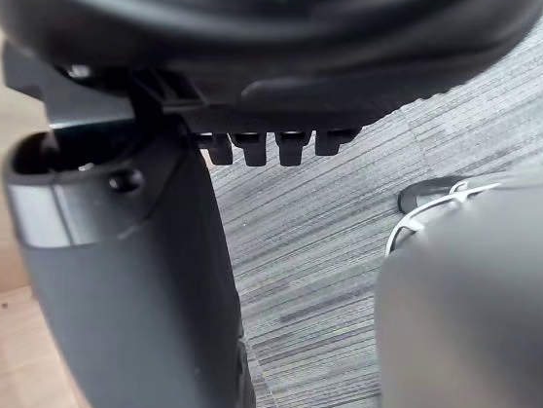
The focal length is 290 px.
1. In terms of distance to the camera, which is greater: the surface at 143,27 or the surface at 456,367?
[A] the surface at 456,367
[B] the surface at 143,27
[A] the surface at 456,367
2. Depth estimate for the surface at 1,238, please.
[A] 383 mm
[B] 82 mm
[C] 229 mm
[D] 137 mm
[A] 383 mm
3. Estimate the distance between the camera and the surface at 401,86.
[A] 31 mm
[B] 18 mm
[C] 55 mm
[C] 55 mm
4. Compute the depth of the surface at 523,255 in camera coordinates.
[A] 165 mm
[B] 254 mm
[A] 165 mm
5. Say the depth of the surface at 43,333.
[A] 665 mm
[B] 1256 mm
[A] 665 mm
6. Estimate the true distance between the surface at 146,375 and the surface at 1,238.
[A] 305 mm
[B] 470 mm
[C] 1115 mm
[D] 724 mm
[B] 470 mm
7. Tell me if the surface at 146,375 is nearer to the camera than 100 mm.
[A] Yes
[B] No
[A] Yes
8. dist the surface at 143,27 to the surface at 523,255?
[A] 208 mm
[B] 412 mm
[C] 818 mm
[A] 208 mm
